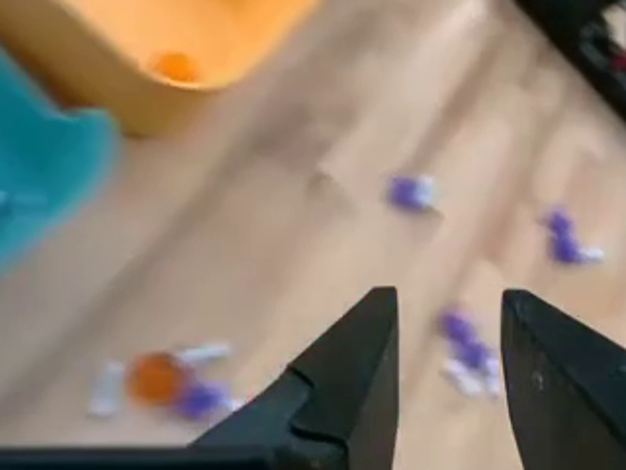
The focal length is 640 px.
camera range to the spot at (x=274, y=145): 40.4 cm
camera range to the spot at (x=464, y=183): 47.6 cm
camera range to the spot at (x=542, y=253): 49.3 cm
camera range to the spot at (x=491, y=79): 53.8 cm
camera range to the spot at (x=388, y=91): 47.1 cm
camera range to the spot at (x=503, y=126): 52.3 cm
